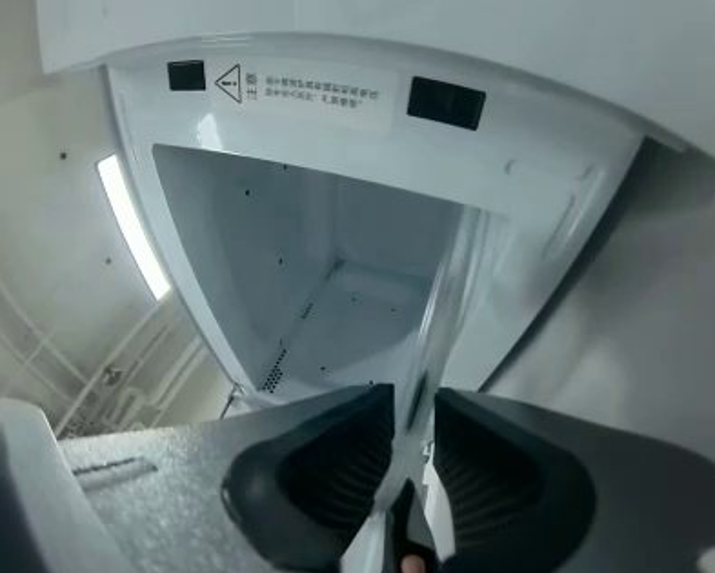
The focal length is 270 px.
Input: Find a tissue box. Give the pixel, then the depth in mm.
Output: The camera can't see the tissue box from here.
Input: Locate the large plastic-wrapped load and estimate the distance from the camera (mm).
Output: There isn't a large plastic-wrapped load in this view.
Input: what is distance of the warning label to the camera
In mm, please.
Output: The warning label has a depth from the camera of 66 mm.
